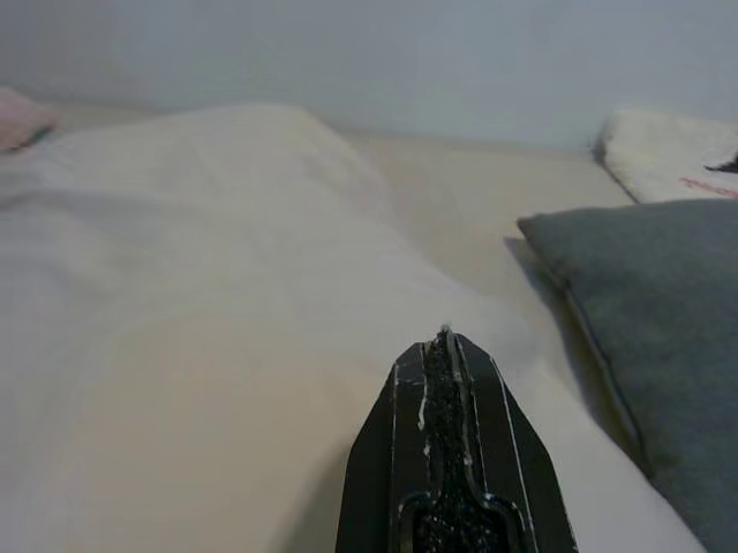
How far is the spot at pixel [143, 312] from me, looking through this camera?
20.2 centimetres from the camera.
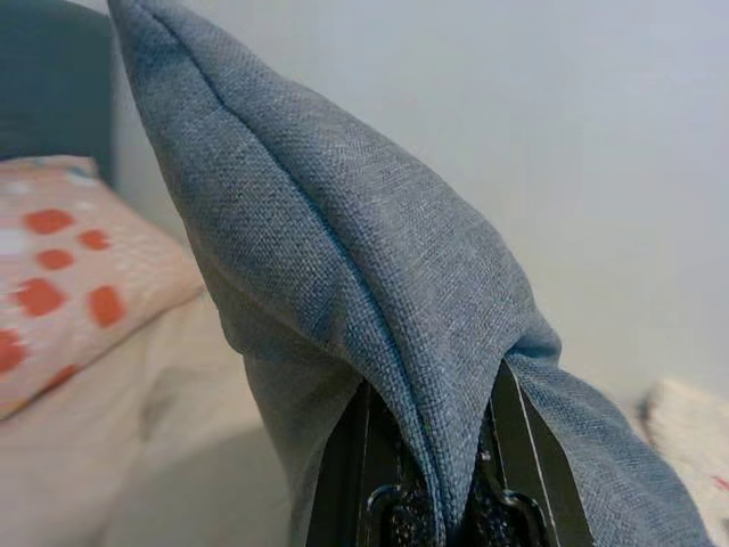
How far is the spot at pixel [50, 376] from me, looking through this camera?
59.7 centimetres from the camera.
